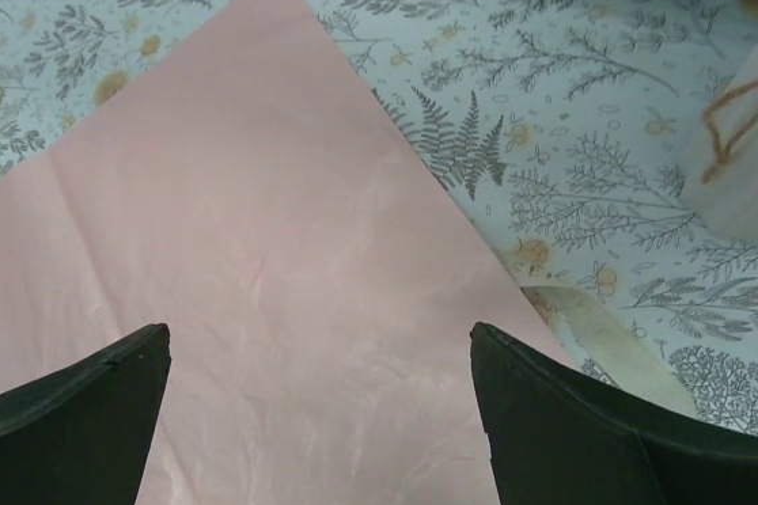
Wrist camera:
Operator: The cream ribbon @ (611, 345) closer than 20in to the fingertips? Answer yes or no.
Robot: Yes.
